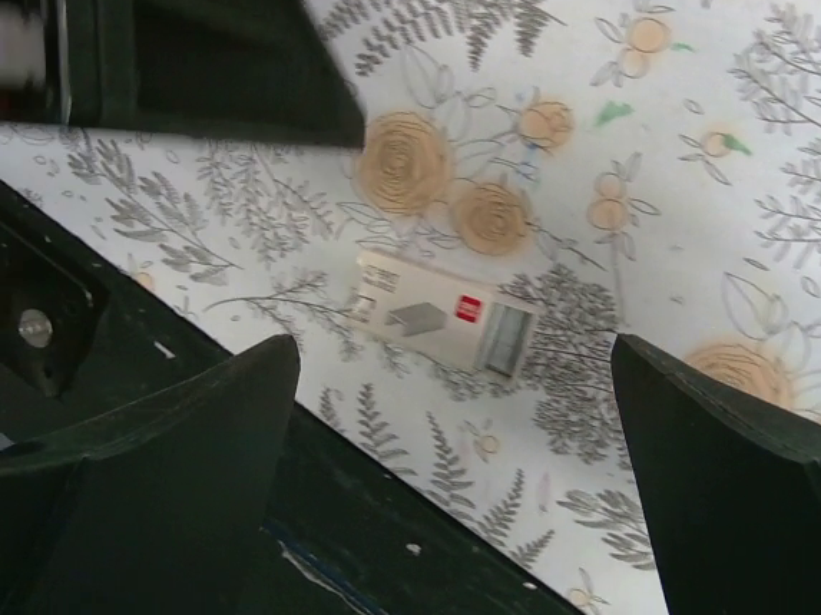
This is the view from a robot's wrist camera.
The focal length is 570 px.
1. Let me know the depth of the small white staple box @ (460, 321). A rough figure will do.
around 22 cm
